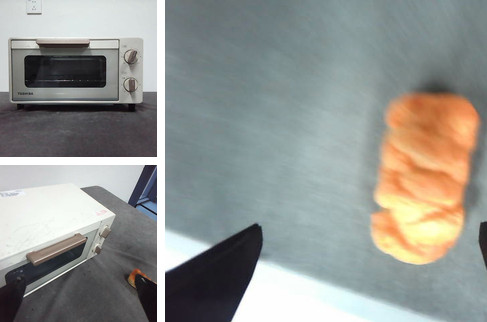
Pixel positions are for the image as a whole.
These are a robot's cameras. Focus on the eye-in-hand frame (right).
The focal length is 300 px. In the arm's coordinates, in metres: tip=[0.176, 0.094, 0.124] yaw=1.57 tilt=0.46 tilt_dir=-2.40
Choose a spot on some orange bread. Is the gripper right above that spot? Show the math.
Orange bread: pixel (425, 178)
Going straight down, the gripper lands at: (405, 203)
Gap right in the image ≈ 0.012 m
Gap up in the image ≈ 0.017 m
Image right, in the arm's axes = (cos(yaw), sin(yaw)) = (cos(1.57), sin(1.57)) = (0.001, 1.000)
Image up, in the arm's axes = (-sin(yaw), cos(yaw)) = (-1.000, 0.001)
Move = gap right · image right + gap up · image up = 0.012 · (0.001, 1.000) + 0.017 · (-1.000, 0.001) = (-0.017, 0.012) m
New position = tip + move = (0.176, 0.094) + (-0.017, 0.012) = (0.159, 0.106) m
Length of the move = √((-0.017)² + 0.012²) = 0.021 m
Lined up (within 0.02 m)? 0.021 ≥ 0.02, so no
